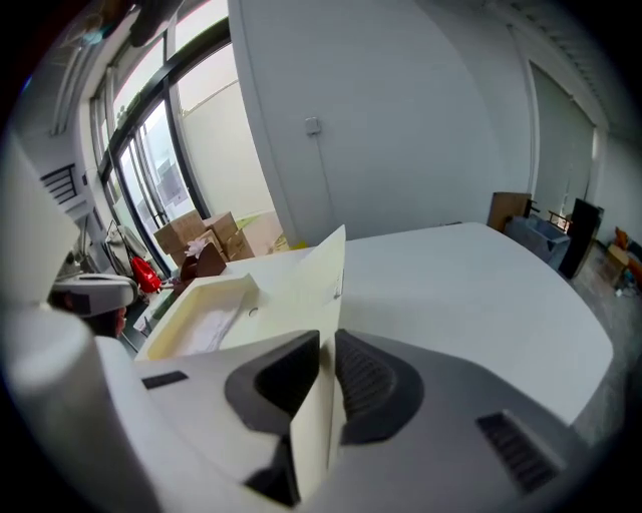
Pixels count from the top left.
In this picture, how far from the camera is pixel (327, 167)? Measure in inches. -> About 32.8 inches
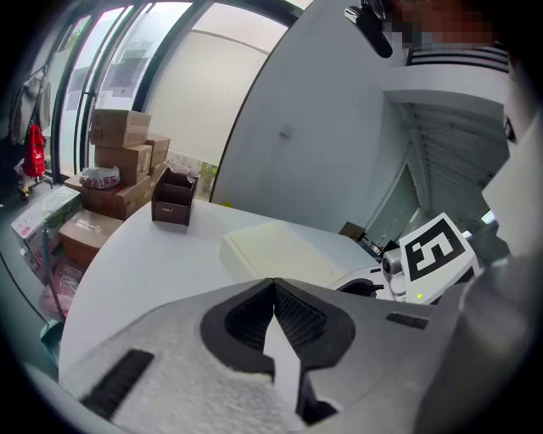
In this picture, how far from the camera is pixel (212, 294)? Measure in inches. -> About 2.9 inches
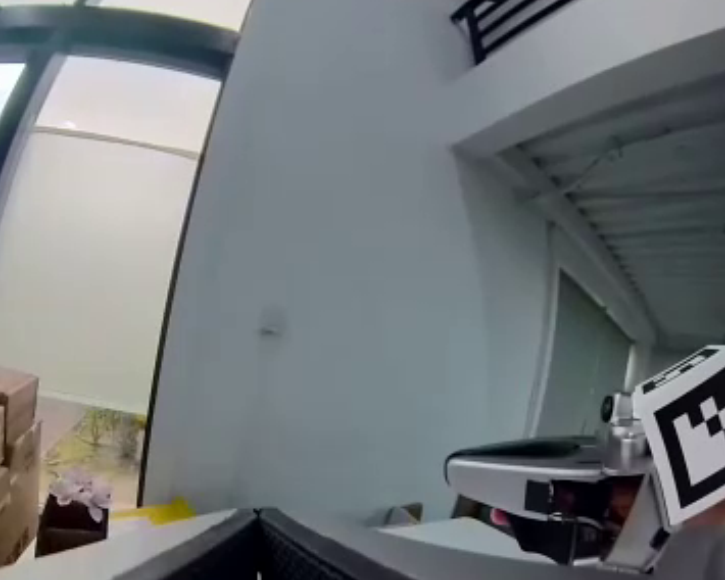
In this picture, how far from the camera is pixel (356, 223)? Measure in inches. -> About 53.0 inches
